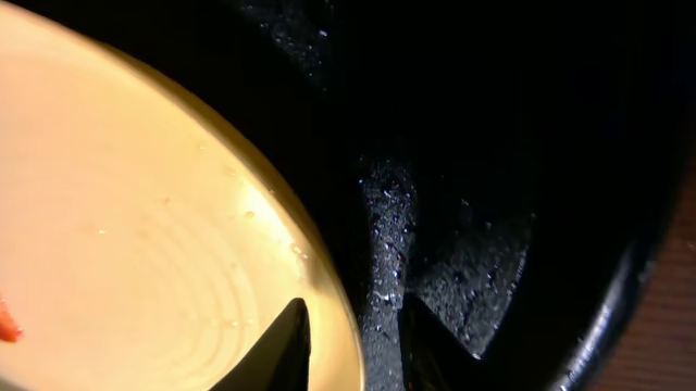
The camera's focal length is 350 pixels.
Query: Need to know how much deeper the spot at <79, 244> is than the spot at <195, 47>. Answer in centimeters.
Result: The spot at <79, 244> is farther by 3.0 cm.
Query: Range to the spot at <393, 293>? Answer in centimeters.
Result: About 10.6 cm from the camera.
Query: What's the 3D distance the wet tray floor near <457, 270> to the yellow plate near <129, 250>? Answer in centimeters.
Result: Around 9.7 cm, point to point.
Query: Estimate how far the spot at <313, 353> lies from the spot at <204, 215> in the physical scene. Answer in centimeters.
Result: It's about 5.5 cm.
